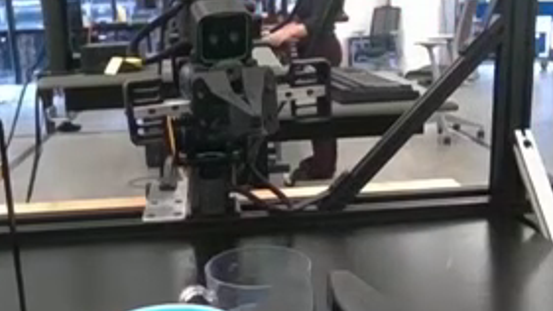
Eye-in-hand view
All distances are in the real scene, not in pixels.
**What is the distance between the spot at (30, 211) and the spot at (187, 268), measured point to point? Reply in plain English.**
I get 28.2cm.

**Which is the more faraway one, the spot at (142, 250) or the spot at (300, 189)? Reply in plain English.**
The spot at (300, 189) is the more distant one.

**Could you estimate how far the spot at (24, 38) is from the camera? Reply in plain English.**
Depth: 465.8cm.

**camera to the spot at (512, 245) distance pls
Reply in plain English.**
I'd estimate 67.9cm.

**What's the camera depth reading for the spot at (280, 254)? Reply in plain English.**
It's roughly 46.2cm from the lens.

